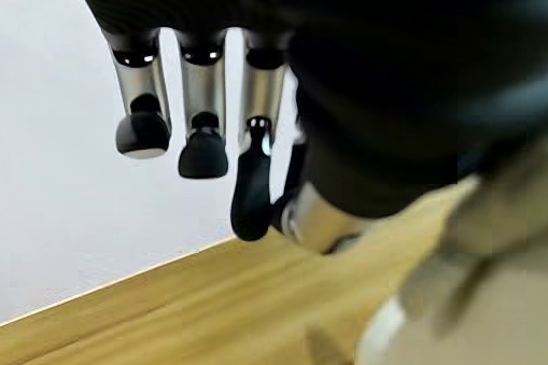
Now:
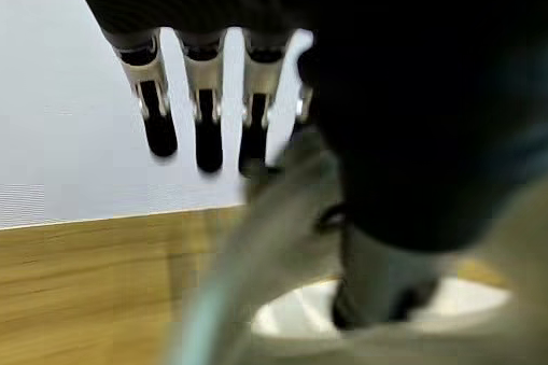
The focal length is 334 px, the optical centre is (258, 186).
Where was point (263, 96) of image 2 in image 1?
on the gripper
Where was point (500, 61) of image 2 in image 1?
on the gripper
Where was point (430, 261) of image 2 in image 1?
on the gripper
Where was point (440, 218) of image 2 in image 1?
on the gripper
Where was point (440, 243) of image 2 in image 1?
on the gripper
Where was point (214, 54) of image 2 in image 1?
on the gripper
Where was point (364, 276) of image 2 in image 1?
on the gripper
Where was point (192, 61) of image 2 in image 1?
on the gripper
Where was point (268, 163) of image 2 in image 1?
on the gripper
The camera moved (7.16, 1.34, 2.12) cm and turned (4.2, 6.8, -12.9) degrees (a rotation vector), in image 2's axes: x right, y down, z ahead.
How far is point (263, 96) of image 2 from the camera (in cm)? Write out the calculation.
Match in image 1: it moves with the camera, so can't triangulate
Depth ≈ 12.4 cm
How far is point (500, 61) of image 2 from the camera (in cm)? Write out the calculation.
Match in image 1: it moves with the camera, so can't triangulate
Depth ≈ 3.8 cm
